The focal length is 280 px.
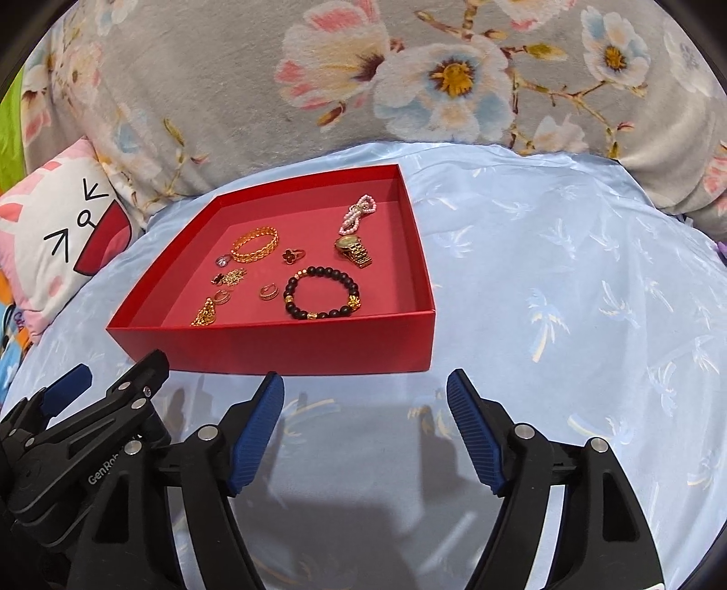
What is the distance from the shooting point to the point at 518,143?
14.62 inches

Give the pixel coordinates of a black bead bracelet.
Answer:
[322,292]

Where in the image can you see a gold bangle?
(255, 243)

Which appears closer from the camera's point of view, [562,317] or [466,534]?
[466,534]

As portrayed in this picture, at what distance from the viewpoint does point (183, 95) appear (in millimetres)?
296

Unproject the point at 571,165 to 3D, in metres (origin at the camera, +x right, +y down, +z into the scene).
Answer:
(0.348, -0.235, 0.335)

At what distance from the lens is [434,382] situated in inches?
5.99

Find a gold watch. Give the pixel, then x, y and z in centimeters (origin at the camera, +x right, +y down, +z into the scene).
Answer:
[355, 250], at (-0.9, -4.7, 23.7)

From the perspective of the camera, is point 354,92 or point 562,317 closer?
point 562,317

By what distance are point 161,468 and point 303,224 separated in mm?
292

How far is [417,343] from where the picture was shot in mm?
140

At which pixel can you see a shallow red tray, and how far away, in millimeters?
(299, 349), 146 millimeters

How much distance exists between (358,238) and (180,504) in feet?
0.80

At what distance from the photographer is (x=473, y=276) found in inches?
8.28

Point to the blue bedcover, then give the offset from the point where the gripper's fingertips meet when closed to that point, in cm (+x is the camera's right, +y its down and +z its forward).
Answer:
(567, 317), offset (14.6, -2.7, 3.6)

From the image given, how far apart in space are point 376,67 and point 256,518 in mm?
491

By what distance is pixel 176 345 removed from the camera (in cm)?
15.2

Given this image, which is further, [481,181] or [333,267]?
[481,181]

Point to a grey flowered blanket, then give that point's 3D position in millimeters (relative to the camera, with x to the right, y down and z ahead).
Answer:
[409,81], at (64, -326, 311)

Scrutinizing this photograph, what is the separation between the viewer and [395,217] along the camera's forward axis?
0.29 m

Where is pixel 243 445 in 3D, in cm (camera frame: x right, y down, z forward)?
(-3.5, 4.1, 6.9)

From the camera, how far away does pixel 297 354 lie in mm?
149

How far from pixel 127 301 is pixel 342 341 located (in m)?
0.19
